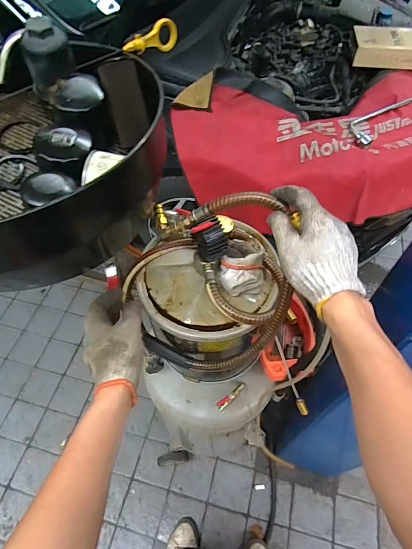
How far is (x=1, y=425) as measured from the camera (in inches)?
57.07

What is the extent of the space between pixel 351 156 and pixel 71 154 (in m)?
0.83

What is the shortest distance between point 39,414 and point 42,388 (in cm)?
11.5

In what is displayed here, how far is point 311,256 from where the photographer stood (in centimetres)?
37.5

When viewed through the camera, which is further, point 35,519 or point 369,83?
point 369,83

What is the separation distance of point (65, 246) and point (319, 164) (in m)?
0.80

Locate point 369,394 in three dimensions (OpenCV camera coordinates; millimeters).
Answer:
(166, 122, 347)

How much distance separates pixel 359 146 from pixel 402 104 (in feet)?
0.84

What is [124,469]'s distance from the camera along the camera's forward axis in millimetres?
1333

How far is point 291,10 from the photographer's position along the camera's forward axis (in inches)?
51.83

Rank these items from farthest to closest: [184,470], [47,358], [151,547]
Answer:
[47,358] → [184,470] → [151,547]

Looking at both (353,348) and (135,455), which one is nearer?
(353,348)

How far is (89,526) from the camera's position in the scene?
1.176ft

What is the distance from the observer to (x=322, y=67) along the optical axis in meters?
1.20

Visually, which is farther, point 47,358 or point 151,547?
point 47,358

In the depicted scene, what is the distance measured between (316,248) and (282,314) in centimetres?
14.9

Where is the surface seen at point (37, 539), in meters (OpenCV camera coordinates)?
(-0.161, 0.253, 0.324)

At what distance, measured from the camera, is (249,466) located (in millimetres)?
1309

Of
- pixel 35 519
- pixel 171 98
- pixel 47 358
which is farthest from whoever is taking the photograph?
pixel 47 358

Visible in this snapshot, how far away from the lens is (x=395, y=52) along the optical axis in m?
1.13

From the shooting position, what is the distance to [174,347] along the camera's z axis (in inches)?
23.17

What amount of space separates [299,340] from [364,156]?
564 millimetres

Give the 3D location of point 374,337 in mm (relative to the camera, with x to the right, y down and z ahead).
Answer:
(174, 65, 351)
